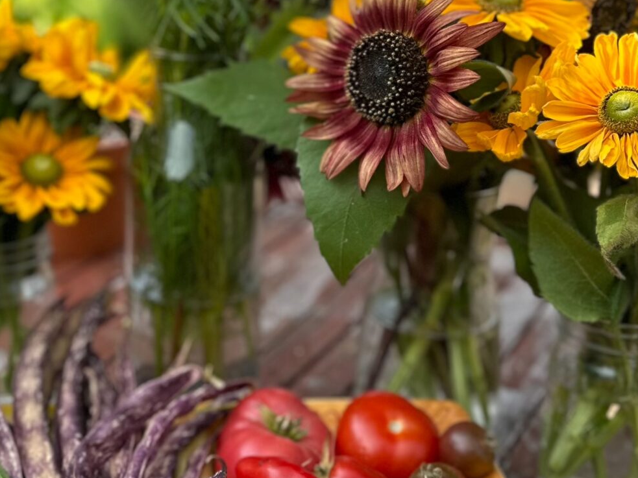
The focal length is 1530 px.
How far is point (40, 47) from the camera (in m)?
0.83
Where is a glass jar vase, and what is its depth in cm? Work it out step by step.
Location: (193, 235)
Edge pixels: (183, 56), (200, 364)
Size in the image = sqrt((200 - 183)^2 + (364 - 56)^2) = 308 px
True size ≈ 17.5 cm
Distance = focal length * true size / size in the image = 1530 * 17.5 / 308 = 86.9 cm
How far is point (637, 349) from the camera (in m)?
0.74
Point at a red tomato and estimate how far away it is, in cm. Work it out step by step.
Location: (271, 432)
Edge pixels: (218, 449), (319, 418)
Size in the image = sqrt((319 - 218)^2 + (449 - 418)^2) = 106 px
True size ≈ 5.4 cm
Distance = focal length * true size / size in the image = 1530 * 5.4 / 106 = 77.9 cm
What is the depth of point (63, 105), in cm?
84.6
